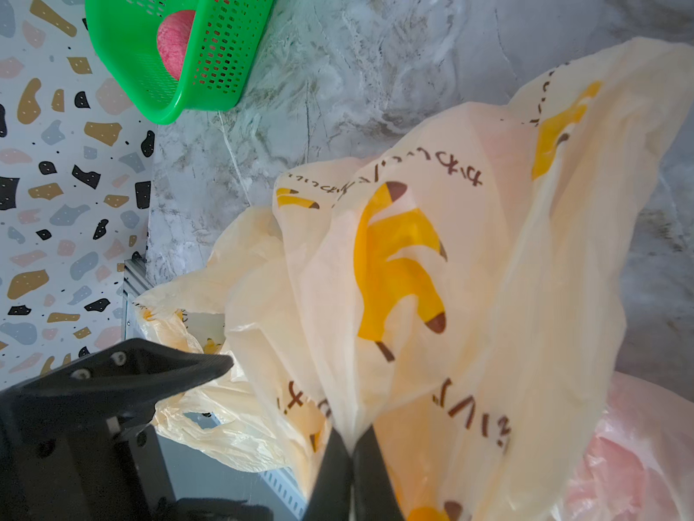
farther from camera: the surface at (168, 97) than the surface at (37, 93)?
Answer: No.
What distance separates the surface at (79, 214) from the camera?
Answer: About 0.57 meters.
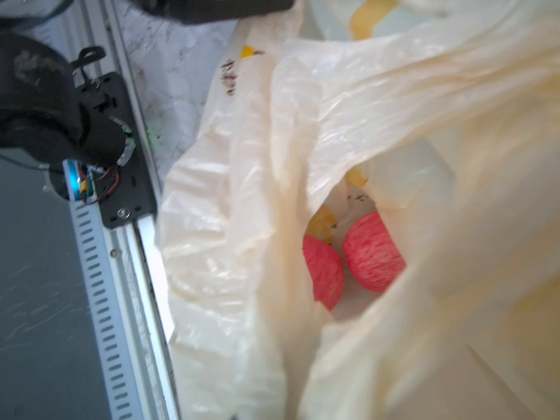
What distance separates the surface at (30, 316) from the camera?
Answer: About 0.34 meters.
